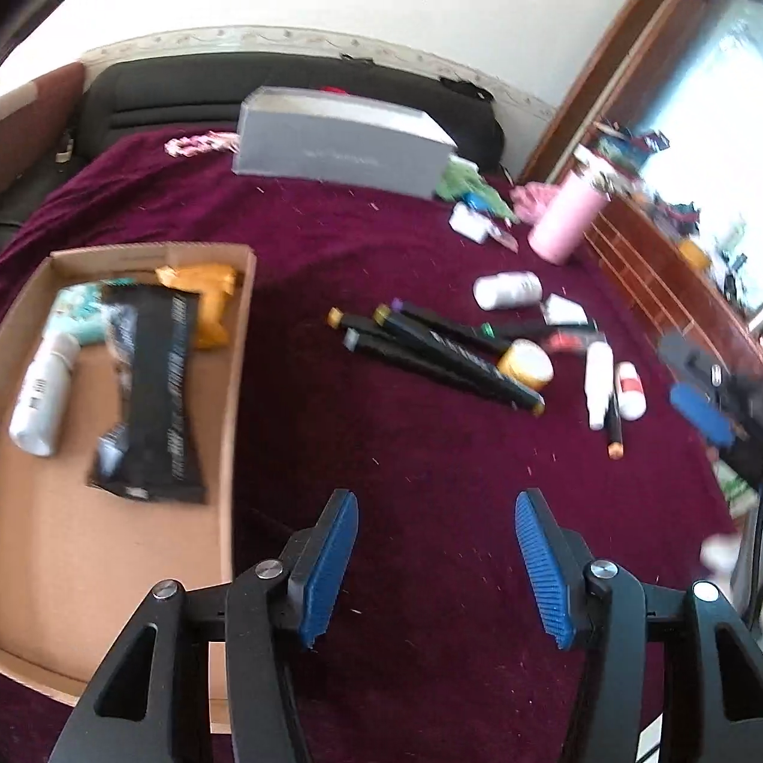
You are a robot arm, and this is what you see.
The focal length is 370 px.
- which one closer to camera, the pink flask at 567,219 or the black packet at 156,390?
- The black packet
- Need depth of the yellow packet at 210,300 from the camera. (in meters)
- 0.210 m
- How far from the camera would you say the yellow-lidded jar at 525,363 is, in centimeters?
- 28.9 cm
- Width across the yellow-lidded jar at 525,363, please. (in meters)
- 0.045 m
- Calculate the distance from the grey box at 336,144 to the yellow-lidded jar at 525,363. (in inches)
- 14.1 in
